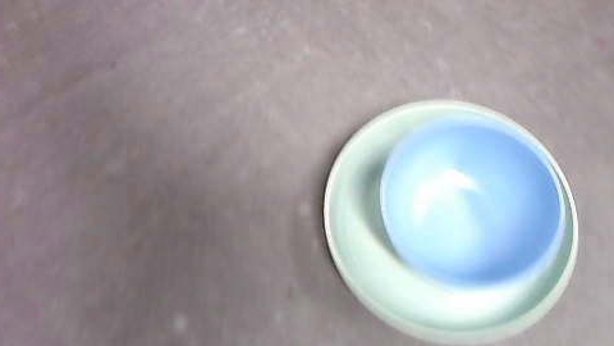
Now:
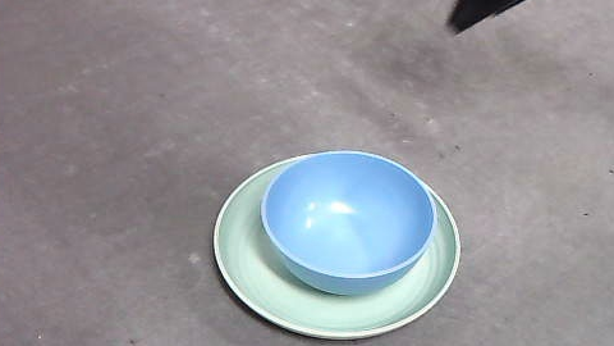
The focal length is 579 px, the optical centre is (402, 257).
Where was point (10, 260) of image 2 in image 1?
out of view
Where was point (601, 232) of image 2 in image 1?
out of view
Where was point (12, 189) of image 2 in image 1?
out of view
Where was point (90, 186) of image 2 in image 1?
[47, 221]
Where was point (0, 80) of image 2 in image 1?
out of view
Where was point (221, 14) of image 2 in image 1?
out of view
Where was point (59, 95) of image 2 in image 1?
out of view
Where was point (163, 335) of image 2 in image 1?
out of view
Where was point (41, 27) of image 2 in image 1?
out of view
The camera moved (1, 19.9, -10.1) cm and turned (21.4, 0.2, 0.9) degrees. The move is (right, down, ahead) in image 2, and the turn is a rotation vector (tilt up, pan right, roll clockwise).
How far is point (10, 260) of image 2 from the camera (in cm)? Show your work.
In image 1: out of view, so can't triangulate
Estimated depth ≈ 45.1 cm
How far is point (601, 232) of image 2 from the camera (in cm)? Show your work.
In image 1: out of view, so can't triangulate
Estimated depth ≈ 55.4 cm
